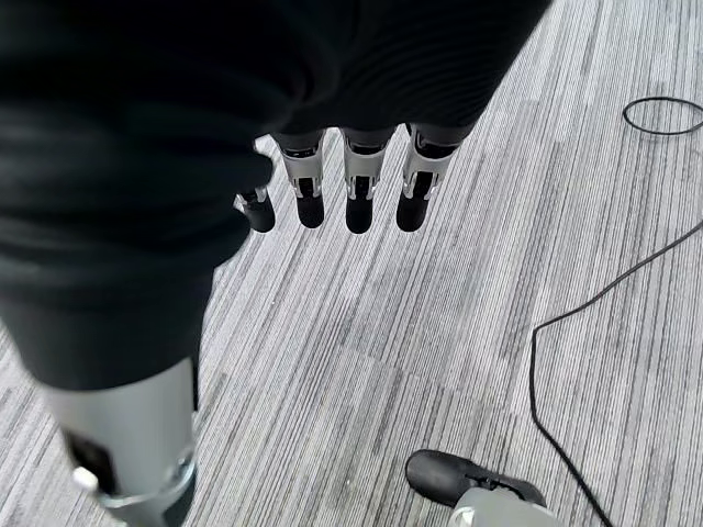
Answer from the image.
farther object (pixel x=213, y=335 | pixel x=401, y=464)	pixel x=213, y=335
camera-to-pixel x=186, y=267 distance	4.9 centimeters
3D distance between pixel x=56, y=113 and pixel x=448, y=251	63.3 centimeters
